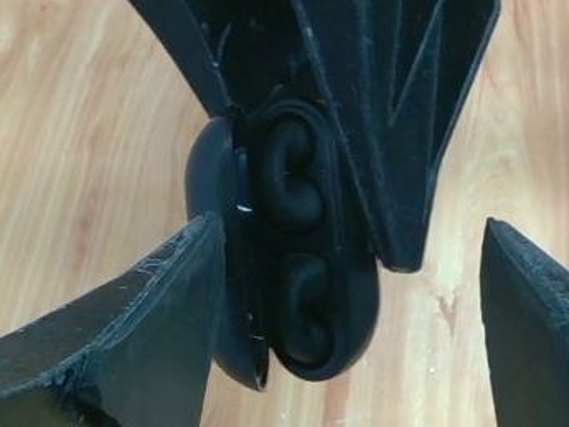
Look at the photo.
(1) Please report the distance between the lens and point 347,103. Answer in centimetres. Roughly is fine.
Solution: 16 cm
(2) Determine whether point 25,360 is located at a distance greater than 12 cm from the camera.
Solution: no
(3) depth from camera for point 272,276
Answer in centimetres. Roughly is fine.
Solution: 17 cm
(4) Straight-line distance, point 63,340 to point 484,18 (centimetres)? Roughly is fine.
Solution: 14 cm
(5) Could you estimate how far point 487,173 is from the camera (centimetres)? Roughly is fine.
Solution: 47 cm
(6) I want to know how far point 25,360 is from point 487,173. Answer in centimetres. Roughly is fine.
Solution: 43 cm
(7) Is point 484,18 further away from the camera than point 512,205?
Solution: no
